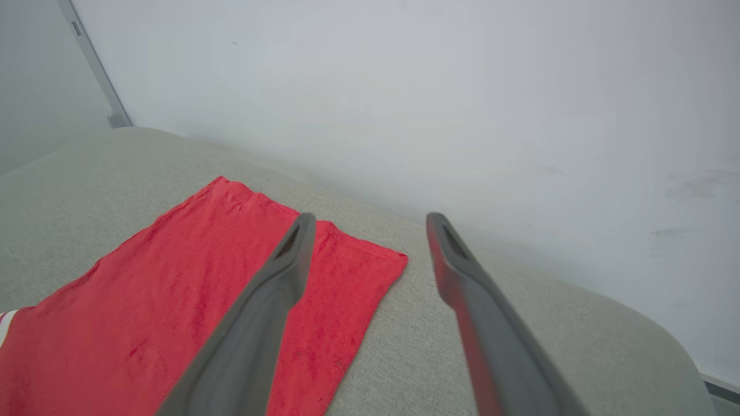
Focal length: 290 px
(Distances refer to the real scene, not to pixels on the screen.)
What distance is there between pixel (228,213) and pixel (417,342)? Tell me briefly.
They're about 31.1 cm apart.

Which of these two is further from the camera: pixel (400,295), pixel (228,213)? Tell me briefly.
Pixel (228,213) is further away.

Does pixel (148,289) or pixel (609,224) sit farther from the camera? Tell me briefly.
Pixel (609,224) is deeper.

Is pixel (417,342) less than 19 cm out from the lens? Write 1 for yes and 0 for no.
0

